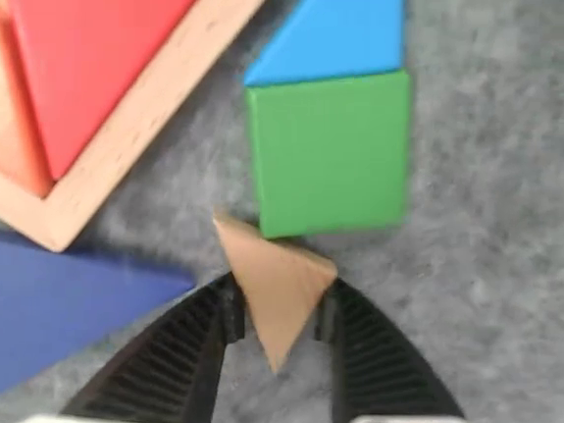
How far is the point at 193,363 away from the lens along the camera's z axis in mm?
93

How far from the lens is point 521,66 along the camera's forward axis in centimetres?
11.2

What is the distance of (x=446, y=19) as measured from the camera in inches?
4.22

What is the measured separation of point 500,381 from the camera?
0.486 ft

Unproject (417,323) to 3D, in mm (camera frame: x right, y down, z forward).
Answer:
(41, 34, 137)

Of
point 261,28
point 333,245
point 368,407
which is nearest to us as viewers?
point 368,407

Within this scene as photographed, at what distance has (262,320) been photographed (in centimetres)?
12.2

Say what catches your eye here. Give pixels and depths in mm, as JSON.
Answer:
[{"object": "dark blue triangle", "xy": [50, 294], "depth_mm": 114}, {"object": "tan triangle", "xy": [276, 276], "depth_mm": 118}, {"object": "green square", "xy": [330, 152], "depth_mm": 112}]

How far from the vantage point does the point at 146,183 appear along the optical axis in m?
0.114

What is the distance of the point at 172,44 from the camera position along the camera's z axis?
0.094m

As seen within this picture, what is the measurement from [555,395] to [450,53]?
121 millimetres

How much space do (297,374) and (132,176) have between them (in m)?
0.079

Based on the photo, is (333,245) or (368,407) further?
(333,245)

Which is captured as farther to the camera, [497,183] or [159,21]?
[497,183]

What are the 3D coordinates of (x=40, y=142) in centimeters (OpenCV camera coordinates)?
(-5.4, -1.5, 9.8)

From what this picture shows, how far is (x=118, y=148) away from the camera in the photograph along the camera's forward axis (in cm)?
10.1

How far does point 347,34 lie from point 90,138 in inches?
2.46
